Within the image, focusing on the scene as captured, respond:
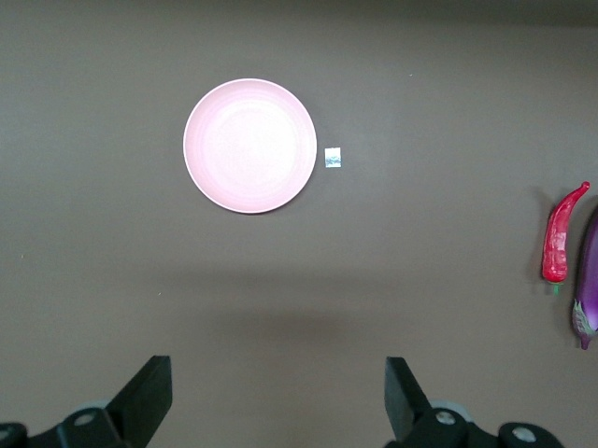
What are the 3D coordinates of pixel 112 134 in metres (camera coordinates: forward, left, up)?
(0.555, 0.293, 0.144)

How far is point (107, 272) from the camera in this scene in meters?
0.570

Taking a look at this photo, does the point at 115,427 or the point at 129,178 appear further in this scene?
the point at 129,178

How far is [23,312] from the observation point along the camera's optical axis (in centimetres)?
57.4

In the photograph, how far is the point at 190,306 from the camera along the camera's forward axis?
1.888 ft

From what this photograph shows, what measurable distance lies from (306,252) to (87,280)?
13.84 inches

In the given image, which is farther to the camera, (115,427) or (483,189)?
(483,189)

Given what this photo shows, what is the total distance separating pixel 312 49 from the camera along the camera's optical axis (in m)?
0.551

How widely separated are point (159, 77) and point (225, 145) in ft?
0.478

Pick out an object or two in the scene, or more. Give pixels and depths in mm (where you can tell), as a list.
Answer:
- small white tag (334, 159): 563 mm
- chili (560, 247): 559 mm
- eggplant (588, 290)
- pink plate (249, 144): 555 mm

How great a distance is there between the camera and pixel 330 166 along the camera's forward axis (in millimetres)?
563

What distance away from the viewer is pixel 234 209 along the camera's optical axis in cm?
54.4

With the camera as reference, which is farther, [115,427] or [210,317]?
[210,317]

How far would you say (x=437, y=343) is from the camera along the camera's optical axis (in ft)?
1.916

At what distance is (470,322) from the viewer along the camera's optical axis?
0.583 metres

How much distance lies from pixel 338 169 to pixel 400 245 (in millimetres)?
155

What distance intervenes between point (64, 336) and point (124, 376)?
0.116 metres

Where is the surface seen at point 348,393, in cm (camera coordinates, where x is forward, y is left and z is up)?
(58.7, -7.5, -27.0)
